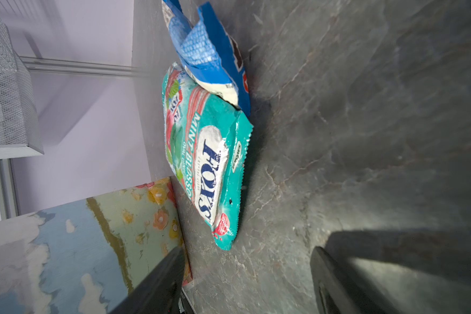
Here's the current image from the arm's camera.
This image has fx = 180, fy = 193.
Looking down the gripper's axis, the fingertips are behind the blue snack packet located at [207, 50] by 0.052 meters.
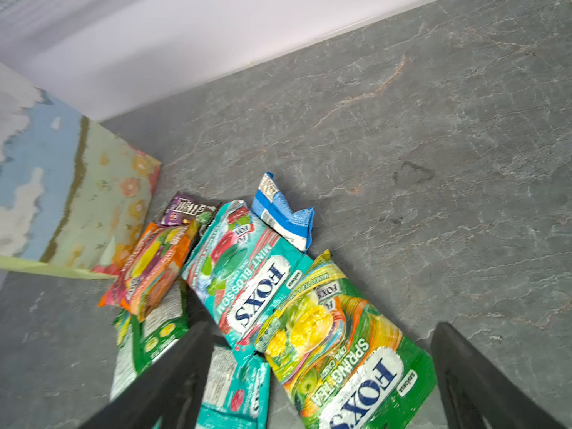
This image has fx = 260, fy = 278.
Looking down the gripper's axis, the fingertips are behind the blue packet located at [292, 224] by 0.212 meters.
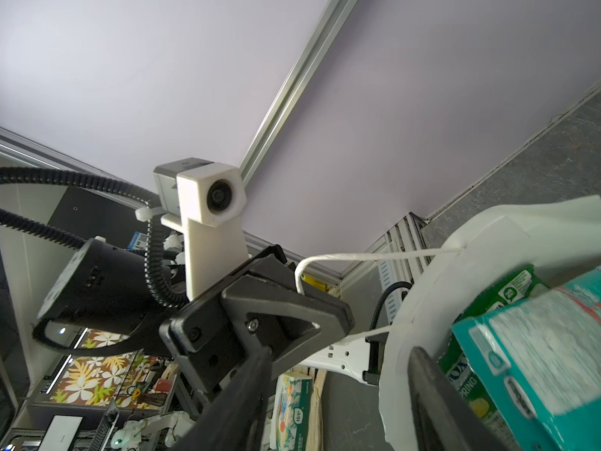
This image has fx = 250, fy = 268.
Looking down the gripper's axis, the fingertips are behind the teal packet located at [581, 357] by 0.034 meters.
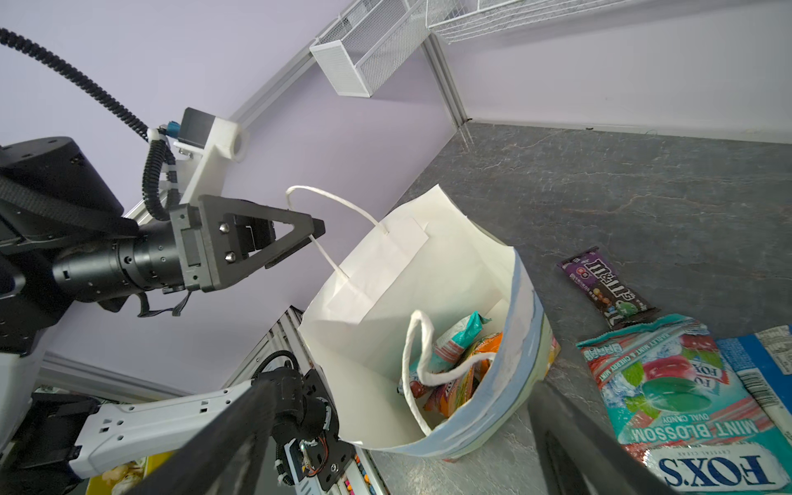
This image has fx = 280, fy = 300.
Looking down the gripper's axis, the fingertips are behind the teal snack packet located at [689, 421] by 0.109 meters.
